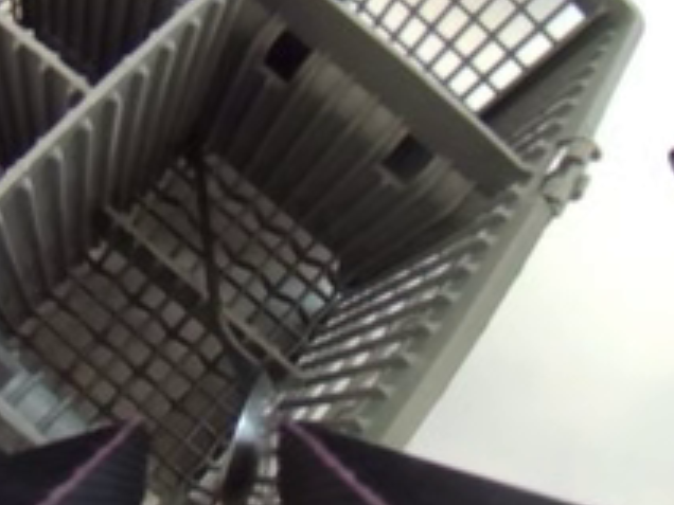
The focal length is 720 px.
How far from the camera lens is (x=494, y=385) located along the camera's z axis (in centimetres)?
25.9

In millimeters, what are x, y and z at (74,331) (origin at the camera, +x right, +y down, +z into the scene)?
(-82, 25, 215)

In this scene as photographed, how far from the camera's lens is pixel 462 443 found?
0.249 m

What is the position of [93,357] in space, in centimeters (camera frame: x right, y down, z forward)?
(-7.6, 3.4, 21.6)

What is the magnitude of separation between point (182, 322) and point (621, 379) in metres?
0.180

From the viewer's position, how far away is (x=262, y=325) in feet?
0.759

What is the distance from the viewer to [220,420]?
0.738ft

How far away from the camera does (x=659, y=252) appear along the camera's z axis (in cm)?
30.4

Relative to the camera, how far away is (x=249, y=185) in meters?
0.235

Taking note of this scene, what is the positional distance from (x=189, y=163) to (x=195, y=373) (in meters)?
0.068

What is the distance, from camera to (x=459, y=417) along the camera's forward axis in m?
0.251

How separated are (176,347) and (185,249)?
32 mm

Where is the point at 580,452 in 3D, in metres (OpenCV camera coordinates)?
(0.098, 0.077, 0.266)

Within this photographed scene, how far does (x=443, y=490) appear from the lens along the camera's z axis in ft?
0.236

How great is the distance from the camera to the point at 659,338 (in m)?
0.293
